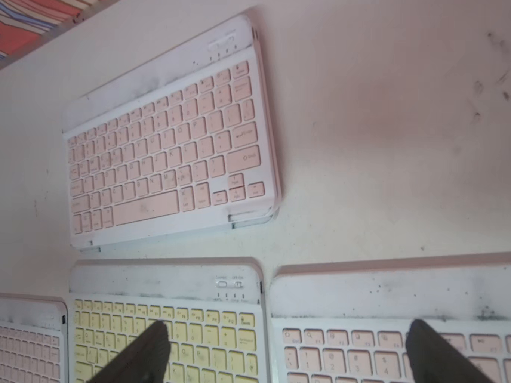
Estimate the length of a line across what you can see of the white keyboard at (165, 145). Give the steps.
Real span ≈ 16.2 cm
Edges: (153, 59), (177, 231)
Span in pixels = sqrt((177 - 153)^2 + (231 - 59)^2) = 174 px
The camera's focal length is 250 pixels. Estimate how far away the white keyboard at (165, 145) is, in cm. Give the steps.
Depth = focal length * real span / span in pixels = 250 * 16.2 / 174 = 23.3 cm
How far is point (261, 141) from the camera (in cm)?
19.8
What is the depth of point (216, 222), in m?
0.21
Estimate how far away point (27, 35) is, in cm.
37.2
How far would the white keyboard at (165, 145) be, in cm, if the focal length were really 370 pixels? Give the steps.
Depth = focal length * real span / span in pixels = 370 * 16.2 / 174 = 34.4 cm
